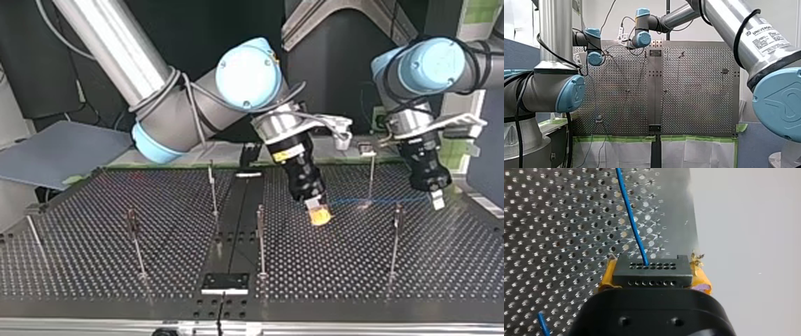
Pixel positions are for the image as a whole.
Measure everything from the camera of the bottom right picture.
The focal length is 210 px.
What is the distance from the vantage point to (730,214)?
1.084 ft

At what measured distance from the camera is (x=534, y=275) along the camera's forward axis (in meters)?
0.318

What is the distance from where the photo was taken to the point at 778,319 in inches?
13.81

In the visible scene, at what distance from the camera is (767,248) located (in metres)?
0.338

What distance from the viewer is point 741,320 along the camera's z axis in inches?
13.83

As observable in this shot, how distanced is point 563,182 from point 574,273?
0.135 metres

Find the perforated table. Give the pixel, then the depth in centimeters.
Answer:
[556, 220], 31.1 centimeters

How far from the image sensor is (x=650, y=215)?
0.319 m

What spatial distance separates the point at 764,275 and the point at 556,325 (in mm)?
337

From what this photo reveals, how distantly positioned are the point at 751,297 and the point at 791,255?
94 millimetres

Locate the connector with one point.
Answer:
(650, 269)

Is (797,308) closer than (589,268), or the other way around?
(589,268)

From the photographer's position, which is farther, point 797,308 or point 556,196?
point 797,308

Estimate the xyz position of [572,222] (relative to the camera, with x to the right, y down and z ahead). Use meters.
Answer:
(-0.118, -0.048, 0.314)

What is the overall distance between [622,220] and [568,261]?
10.3cm

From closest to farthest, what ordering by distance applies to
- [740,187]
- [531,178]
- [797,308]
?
[531,178]
[740,187]
[797,308]

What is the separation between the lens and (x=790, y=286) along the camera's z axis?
1.132ft

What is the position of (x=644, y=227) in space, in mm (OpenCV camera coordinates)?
(-11, -42, 319)

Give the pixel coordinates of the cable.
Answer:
[631, 220]

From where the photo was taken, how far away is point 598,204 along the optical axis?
31.7 centimetres
